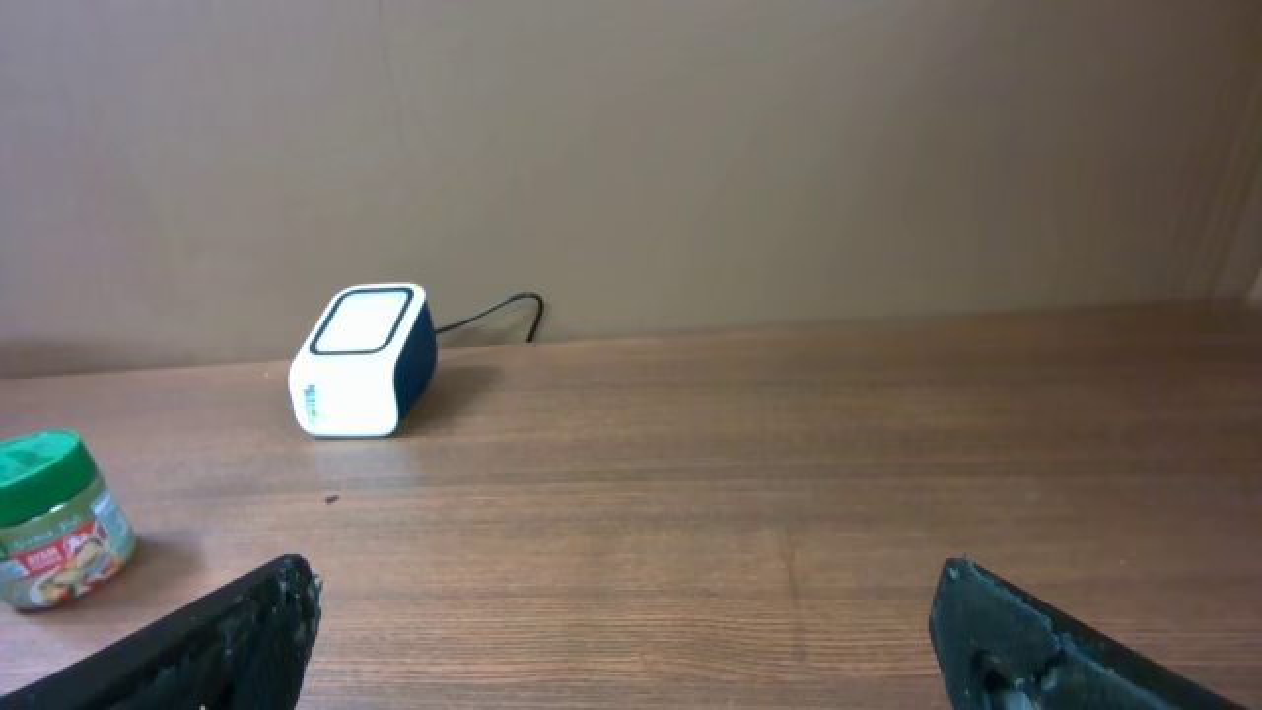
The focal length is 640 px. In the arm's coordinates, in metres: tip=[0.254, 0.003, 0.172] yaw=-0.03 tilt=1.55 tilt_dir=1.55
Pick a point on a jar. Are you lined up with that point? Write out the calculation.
Jar: pixel (58, 523)
Spot straight below the gripper: below the picture
Error right in the picture ≈ -0.329 m
Error up in the picture ≈ 0.201 m
Picture right, in the arm's axes = (cos(yaw), sin(yaw)) = (cos(-0.03), sin(-0.03)) = (1.000, -0.030)
Picture up, in the arm's axes = (-sin(yaw), cos(yaw)) = (0.030, 1.000)
Move = error right · picture right + error up · picture up = -0.329 · (1.000, -0.030) + 0.201 · (0.030, 1.000) = (-0.323, 0.211) m
Target = tip + move = (0.254, 0.003) + (-0.323, 0.211) = (-0.069, 0.214) m
Length of the move = √((-0.323)² + 0.211²) = 0.386 m
Lined up (within 0.02 m)? 0.386 ≥ 0.02, so no
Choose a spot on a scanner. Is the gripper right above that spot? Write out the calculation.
Scanner: pixel (363, 363)
Spot straight below the gripper: below the picture
Error right in the picture ≈ -0.216 m
Error up in the picture ≈ 0.366 m
Picture right, in the arm's axes = (cos(yaw), sin(yaw)) = (cos(-0.03), sin(-0.03)) = (1.000, -0.030)
Picture up, in the arm's axes = (-sin(yaw), cos(yaw)) = (0.030, 1.000)
Move = error right · picture right + error up · picture up = -0.216 · (1.000, -0.030) + 0.366 · (0.030, 1.000) = (-0.205, 0.372) m
Target = tip + move = (0.254, 0.003) + (-0.205, 0.372) = (0.049, 0.375) m
Length of the move = √((-0.205)² + 0.372²) = 0.425 m
Lined up (within 0.02 m)? 0.425 ≥ 0.02, so no
